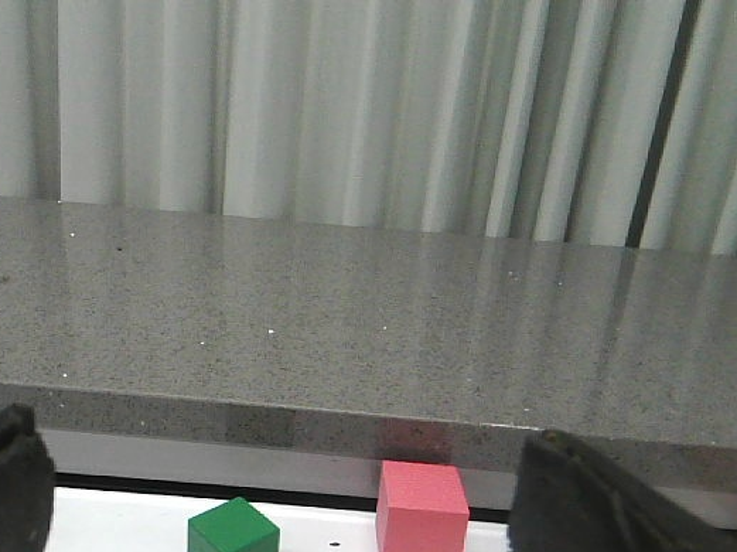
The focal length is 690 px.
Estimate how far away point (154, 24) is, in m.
1.093
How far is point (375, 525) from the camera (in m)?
0.563
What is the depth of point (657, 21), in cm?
104.7
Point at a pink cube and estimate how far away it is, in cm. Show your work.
Location: (423, 508)
Edge pixels: (376, 515), (468, 523)
Span in the image = sqrt((468 - 376)^2 + (523 - 515)^2) = 92 px
True span ≈ 6.9 cm
Distance = focal length * true span / span in the image = 690 * 6.9 / 92 = 51.8 cm
